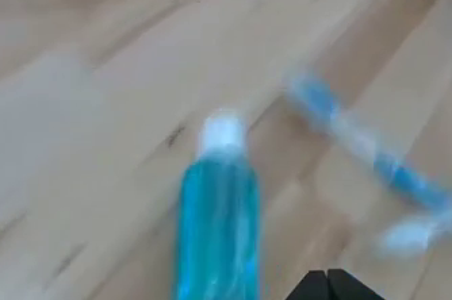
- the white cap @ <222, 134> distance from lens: 21.9 cm
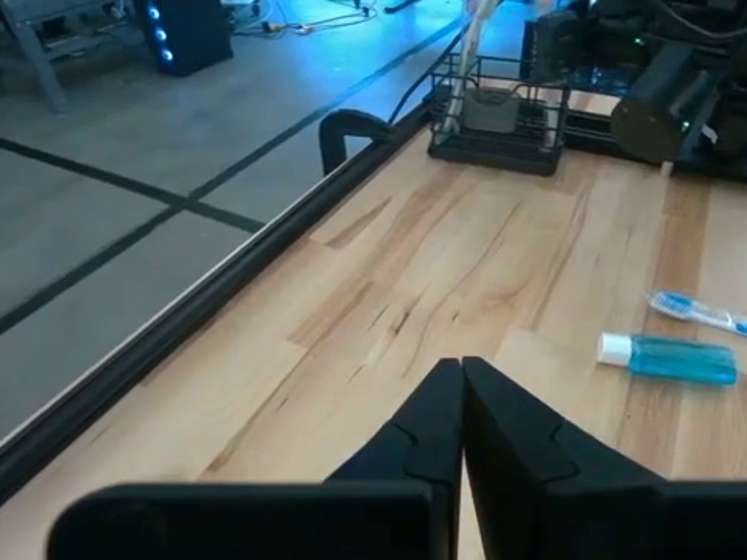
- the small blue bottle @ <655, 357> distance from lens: 35.5 cm
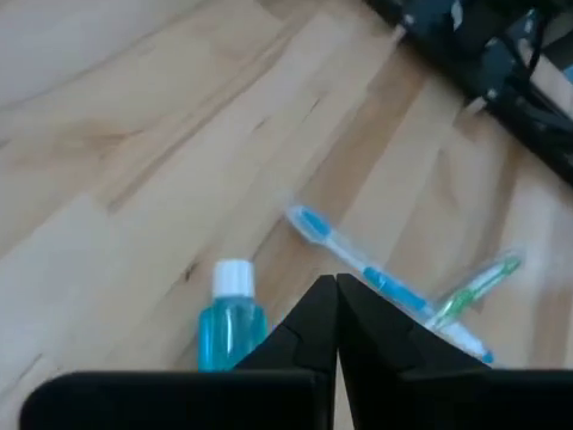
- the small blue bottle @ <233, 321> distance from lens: 19.4 cm
